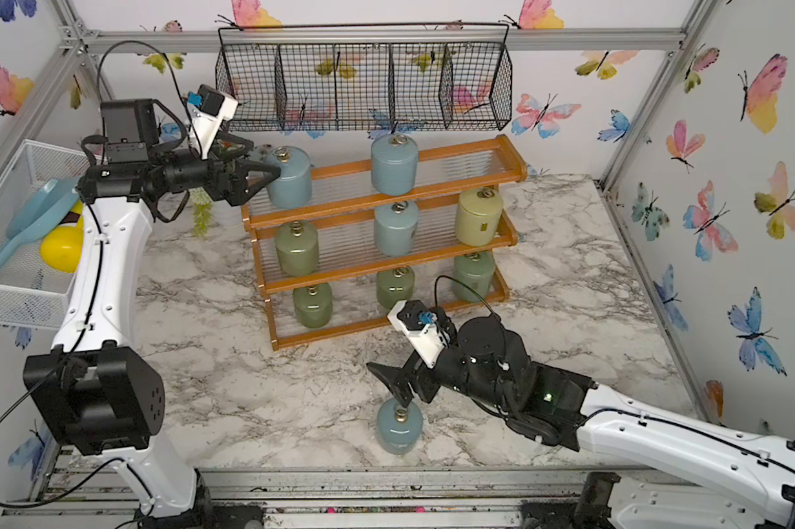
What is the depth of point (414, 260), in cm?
89.7
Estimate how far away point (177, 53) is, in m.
0.999
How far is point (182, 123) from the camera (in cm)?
64.8
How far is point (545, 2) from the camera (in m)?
0.923
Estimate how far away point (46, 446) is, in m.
0.883
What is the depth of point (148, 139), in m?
0.627
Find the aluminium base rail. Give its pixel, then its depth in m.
(410, 517), 0.777 m
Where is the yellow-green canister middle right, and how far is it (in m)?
(478, 216), 0.871 m
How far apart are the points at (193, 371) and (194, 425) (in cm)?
10.2
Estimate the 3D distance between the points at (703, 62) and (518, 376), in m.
0.781
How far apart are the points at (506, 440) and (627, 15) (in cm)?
81.9
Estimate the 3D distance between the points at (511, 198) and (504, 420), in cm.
74.3
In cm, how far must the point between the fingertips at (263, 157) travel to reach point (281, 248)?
17.2
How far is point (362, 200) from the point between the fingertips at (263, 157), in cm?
17.7
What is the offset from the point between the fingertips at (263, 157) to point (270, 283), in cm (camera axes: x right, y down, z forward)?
-0.9, 20.6, 11.1
